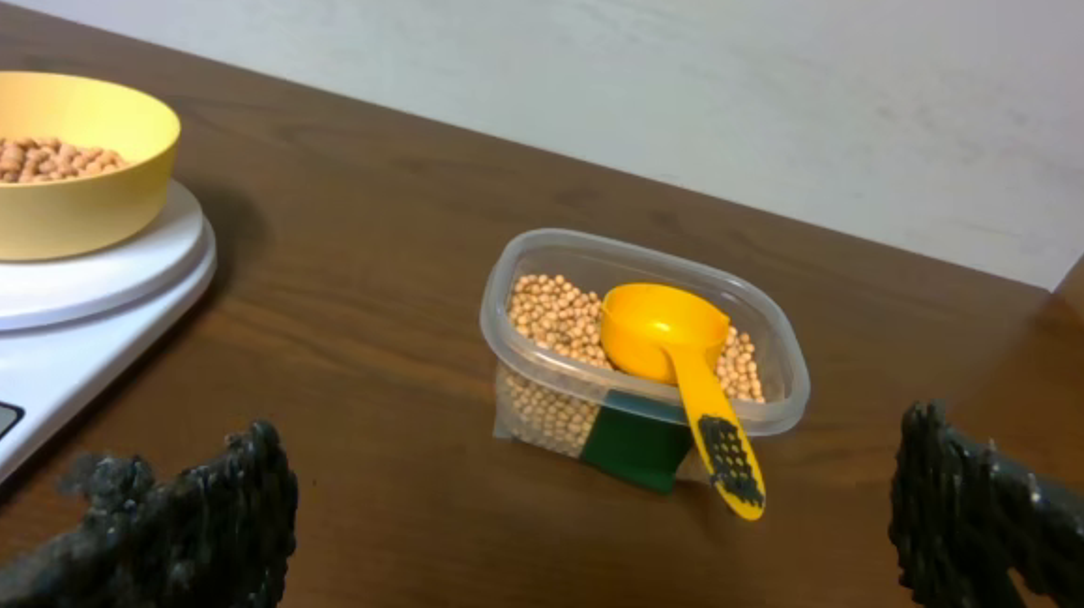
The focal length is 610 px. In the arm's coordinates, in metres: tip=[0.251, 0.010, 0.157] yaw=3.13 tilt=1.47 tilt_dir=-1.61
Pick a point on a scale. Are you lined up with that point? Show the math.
Scale: at (81, 309)
Spot straight below the gripper: below the image
Gap right in the image ≈ -0.194 m
Gap up in the image ≈ 0.151 m
Image right, in the arm's axes = (cos(yaw), sin(yaw)) = (cos(3.13), sin(3.13)) = (-1.000, 0.012)
Image up, in the arm's axes = (-sin(yaw), cos(yaw)) = (-0.012, -1.000)
Move = gap right × image right + gap up × image up = -0.194 × (-1.000, 0.012) + 0.151 × (-0.012, -1.000) = (0.192, -0.153) m
Target = tip + move = (0.251, 0.010) + (0.192, -0.153) = (0.443, -0.143) m
Length of the move = √(0.192² + (-0.153)²) = 0.246 m
Lined up (within 0.02 m)? 0.246 ≥ 0.02, so no
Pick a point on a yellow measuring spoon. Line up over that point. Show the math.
Yellow measuring spoon: at (663, 324)
Spot straight below the gripper: below the image
Gap right in the image ≈ 0.067 m
Gap up in the image ≈ 0.192 m
Image right, in the arm's axes = (cos(yaw), sin(yaw)) = (cos(3.13), sin(3.13)) = (-1.000, 0.012)
Image up, in the arm's axes = (-sin(yaw), cos(yaw)) = (-0.012, -1.000)
Move = gap right × image right + gap up × image up = 0.067 × (-1.000, 0.012) + 0.192 × (-0.012, -1.000) = (-0.069, -0.191) m
Target = tip + move = (0.251, 0.010) + (-0.069, -0.191) = (0.182, -0.181) m
Length of the move = √((-0.069)² + (-0.191)²) = 0.203 m
Lined up to begin with (within 0.02 m)? 0.203 ≥ 0.02, so no
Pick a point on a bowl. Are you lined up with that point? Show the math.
Bowl: at (64, 217)
Spot straight below the gripper: below the image
Gap right in the image ≈ -0.201 m
Gap up in the image ≈ 0.161 m
Image right, in the arm's axes = (cos(yaw), sin(yaw)) = (cos(3.13), sin(3.13)) = (-1.000, 0.012)
Image up, in the arm's axes = (-sin(yaw), cos(yaw)) = (-0.012, -1.000)
Move = gap right × image right + gap up × image up = -0.201 × (-1.000, 0.012) + 0.161 × (-0.012, -1.000) = (0.199, -0.163) m
Target = tip + move = (0.251, 0.010) + (0.199, -0.163) = (0.450, -0.153) m
Length of the move = √(0.199² + (-0.163)²) = 0.257 m
Lined up (within 0.02 m)? 0.257 ≥ 0.02, so no
